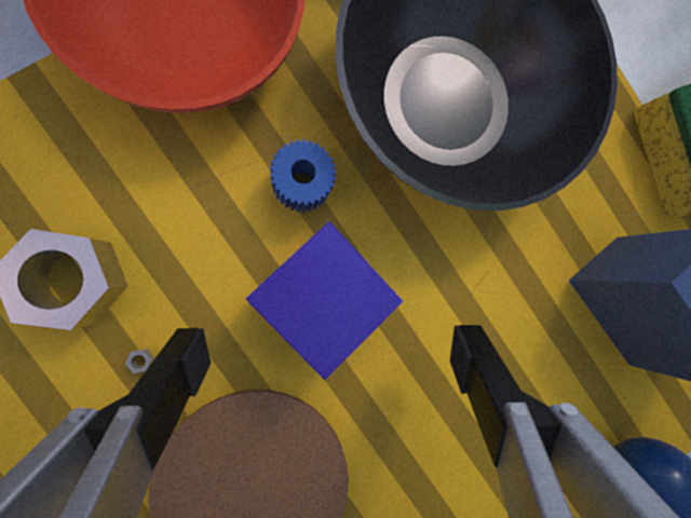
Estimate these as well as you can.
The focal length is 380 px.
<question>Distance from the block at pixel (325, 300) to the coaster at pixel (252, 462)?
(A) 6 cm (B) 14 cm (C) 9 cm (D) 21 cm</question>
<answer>C</answer>
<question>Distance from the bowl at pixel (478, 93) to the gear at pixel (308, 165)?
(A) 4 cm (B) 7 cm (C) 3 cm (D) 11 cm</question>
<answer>D</answer>
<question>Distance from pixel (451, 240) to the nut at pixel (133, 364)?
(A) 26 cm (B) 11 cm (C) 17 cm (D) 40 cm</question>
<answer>C</answer>
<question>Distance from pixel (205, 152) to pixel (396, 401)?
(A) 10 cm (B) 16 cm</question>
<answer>B</answer>
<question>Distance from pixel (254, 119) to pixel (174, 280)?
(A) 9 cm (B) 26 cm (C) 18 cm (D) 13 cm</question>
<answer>A</answer>
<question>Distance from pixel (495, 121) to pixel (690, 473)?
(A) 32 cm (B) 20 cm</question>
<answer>B</answer>
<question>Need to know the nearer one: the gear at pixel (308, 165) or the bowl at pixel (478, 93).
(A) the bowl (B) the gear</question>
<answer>B</answer>
